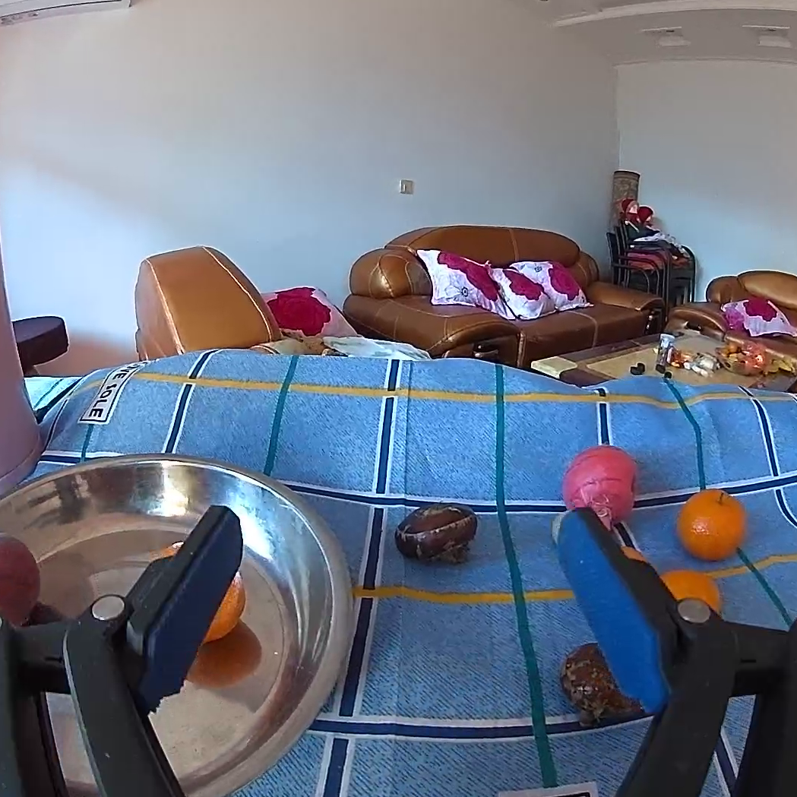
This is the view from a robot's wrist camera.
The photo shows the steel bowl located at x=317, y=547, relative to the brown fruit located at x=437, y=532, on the left.
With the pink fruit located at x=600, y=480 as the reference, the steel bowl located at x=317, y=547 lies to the left in the picture.
